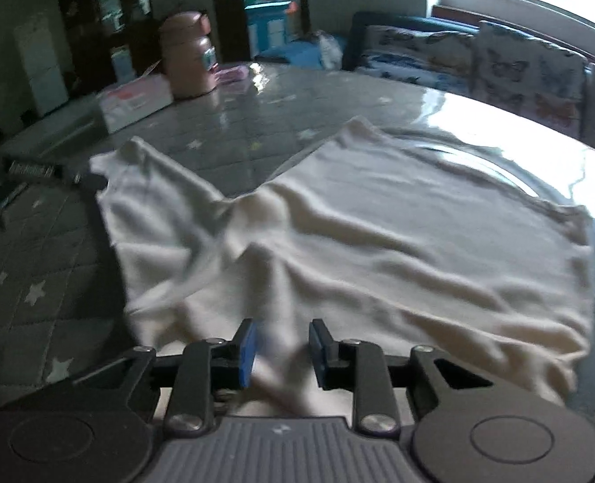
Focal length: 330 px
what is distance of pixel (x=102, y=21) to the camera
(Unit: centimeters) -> 278.6 centimeters
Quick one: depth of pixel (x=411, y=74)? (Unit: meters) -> 1.404 meters
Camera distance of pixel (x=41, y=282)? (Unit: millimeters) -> 218 millimeters
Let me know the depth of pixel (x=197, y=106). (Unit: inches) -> 18.7 inches
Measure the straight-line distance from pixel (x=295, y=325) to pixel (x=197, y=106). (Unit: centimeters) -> 42.6 centimeters
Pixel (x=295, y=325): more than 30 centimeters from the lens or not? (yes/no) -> no
